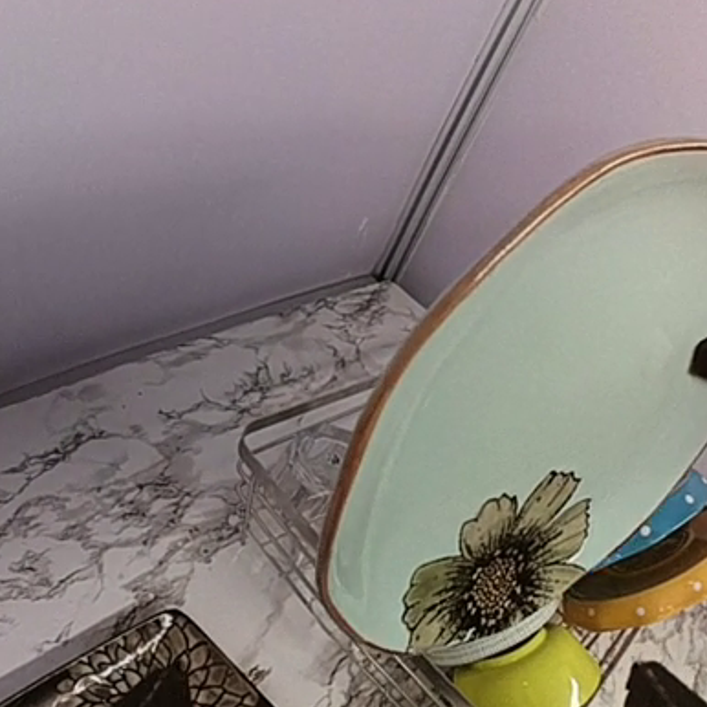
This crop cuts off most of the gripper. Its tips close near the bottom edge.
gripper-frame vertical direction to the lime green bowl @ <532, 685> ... Down.
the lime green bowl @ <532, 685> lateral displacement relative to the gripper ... 8.5 cm right.
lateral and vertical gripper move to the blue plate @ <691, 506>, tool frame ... 23.1 cm right, then 18.7 cm down.
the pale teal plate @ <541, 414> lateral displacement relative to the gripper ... 4.3 cm right.
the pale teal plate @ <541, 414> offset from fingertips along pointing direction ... 10.7 cm.
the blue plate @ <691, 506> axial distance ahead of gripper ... 31.1 cm.
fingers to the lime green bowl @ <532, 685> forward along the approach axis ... 19.2 cm.
